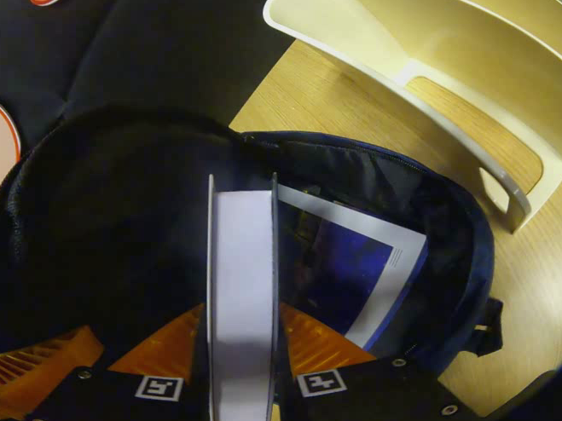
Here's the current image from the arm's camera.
When you look at this photo, can you tell me which of the two, the surface at (157,0) or the white book at (240,257), is positioned farther away from the camera that took it? -> The surface at (157,0)
When you look at this photo, can you tell me which of the two, the surface at (396,115) or the surface at (356,105), is positioned farther away from the camera that took it? -> The surface at (356,105)
When you look at this photo, can you tell me which of the two, the surface at (240,276) or the surface at (385,33), is positioned farther away from the camera that took it? -> The surface at (385,33)
When you look at this photo, can you tell me which of the two, the surface at (222,262) or the surface at (322,90), is positioned farther away from the camera that took it? -> The surface at (322,90)
